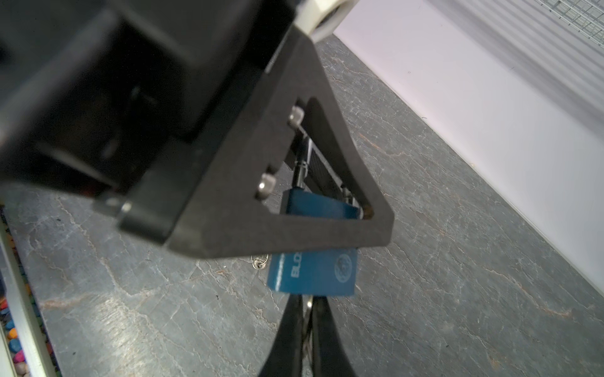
Question: I want the one farther from the camera, pixel (116,282) or pixel (390,307).
Answer: Pixel (390,307)

Question: What's the length of the vector from pixel (382,96) to pixel (399,319) (cm)?
Answer: 45.7 cm

Question: Does pixel (377,24) or pixel (399,319) sit farther from the camera?
Answer: Pixel (377,24)

